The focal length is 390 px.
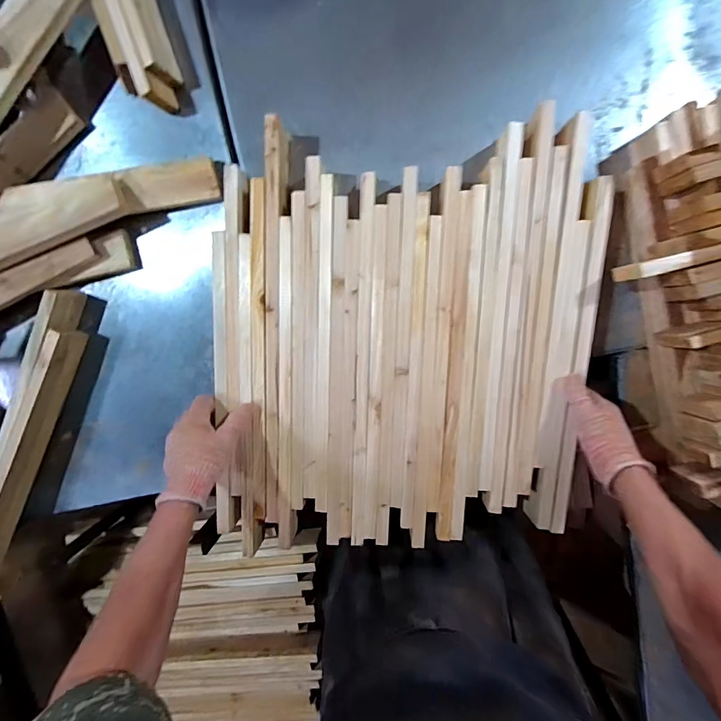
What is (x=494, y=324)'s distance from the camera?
54.5 cm

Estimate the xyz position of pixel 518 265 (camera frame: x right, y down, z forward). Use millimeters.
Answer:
(216, -130, 534)

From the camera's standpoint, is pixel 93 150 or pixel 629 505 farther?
pixel 93 150

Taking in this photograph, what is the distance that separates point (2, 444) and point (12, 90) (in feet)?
1.662

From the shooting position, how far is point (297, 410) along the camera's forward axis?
1.880 ft

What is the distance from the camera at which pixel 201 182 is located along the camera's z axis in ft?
1.909

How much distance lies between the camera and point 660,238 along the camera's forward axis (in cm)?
51.8

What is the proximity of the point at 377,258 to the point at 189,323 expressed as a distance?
316 mm

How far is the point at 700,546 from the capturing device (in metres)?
0.379

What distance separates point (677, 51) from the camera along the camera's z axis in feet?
1.788

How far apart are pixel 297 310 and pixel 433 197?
0.267 meters

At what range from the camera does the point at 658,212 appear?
0.512 m

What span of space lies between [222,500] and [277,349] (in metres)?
0.243

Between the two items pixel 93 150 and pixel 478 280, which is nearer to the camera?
pixel 478 280

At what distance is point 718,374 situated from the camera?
0.480m

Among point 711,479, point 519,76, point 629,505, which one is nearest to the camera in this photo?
point 629,505

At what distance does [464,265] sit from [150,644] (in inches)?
22.18

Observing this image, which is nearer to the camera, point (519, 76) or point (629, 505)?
point (629, 505)

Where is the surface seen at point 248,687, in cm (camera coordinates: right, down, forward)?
(-22.6, 66.1, 79.0)

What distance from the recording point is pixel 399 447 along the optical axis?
57.2cm

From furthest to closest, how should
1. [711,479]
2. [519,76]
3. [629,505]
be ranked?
[519,76], [711,479], [629,505]

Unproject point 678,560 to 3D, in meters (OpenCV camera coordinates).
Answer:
(0.312, 0.196, 0.380)

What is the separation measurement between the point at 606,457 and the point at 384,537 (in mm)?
324
